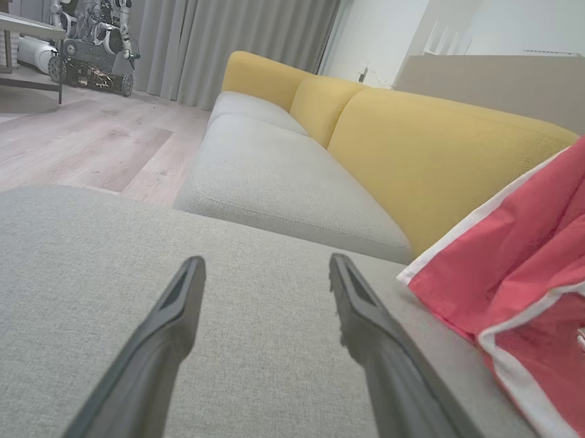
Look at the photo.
### What's the distance from my viewpoint to pixel (127, 407)? (in centimetres) Round it. Tell me briefly.
Close to 5 centimeters.

### i need the depth for pixel (294, 17)
(in centimetres) Round it. Tell me briefly.
Roughly 335 centimeters from the viewpoint.

### How far are pixel (127, 407) and pixel (45, 34) from each other? (in centimetres) Round it. Tell me briefly.
Looks like 229 centimeters.

### Tell me the distance from the viewpoint to pixel (45, 34). (in centimetres) Round it. Tell me briefly.
Around 162 centimeters.

